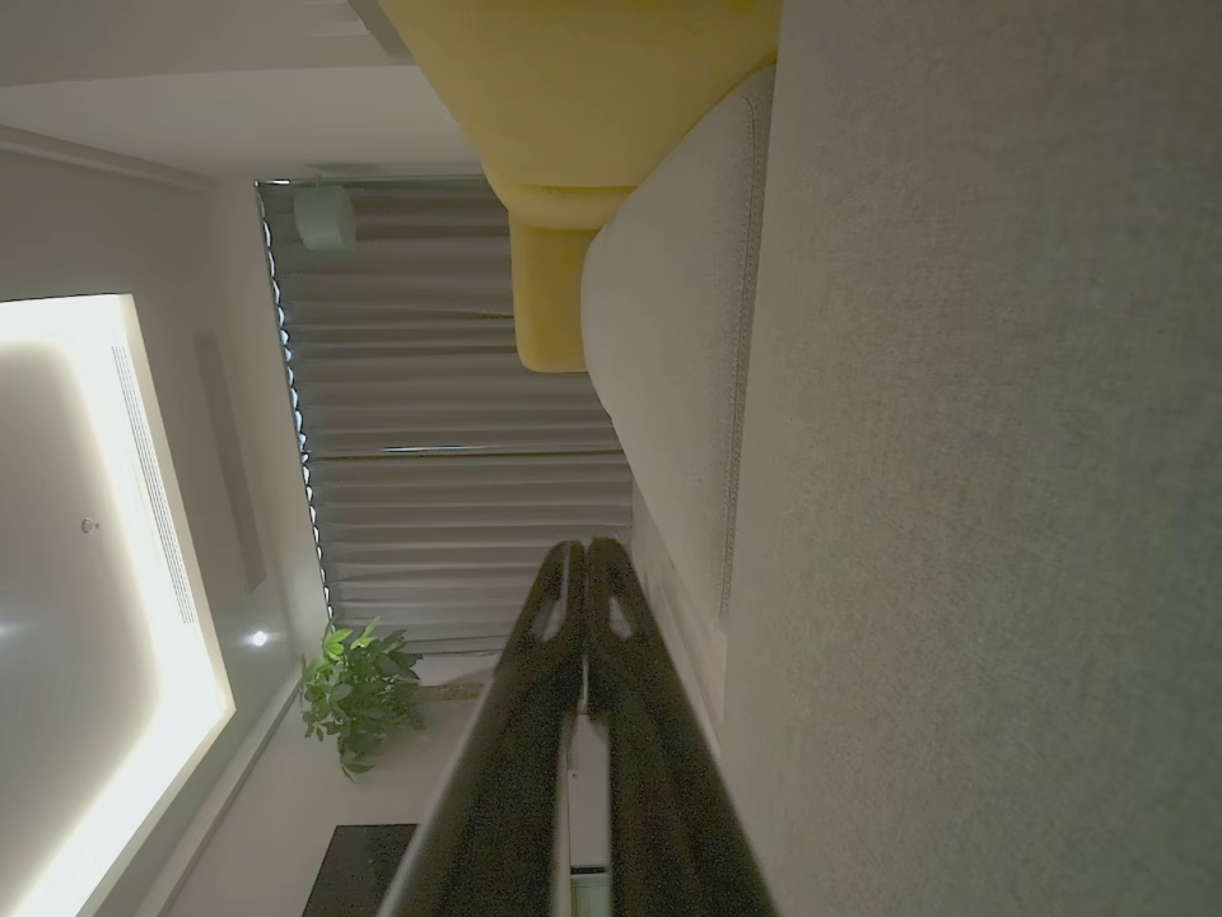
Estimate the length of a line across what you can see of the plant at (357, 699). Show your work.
True size ≈ 60.2 cm
Edge pixels: (301, 704), (411, 695)
Apparent size = √((411 − 301)² + (704 − 695)²) = 110 px
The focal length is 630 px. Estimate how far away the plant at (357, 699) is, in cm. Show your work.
Depth = focal length × true size / apparent size = 630 × 60.2 / 110 = 344.8 cm
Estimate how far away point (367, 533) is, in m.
4.08
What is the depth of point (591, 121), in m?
0.80
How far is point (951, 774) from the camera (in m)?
0.19
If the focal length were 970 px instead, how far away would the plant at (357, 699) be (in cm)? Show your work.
Depth = focal length × true size / apparent size = 970 × 60.2 / 110 = 530.9 cm
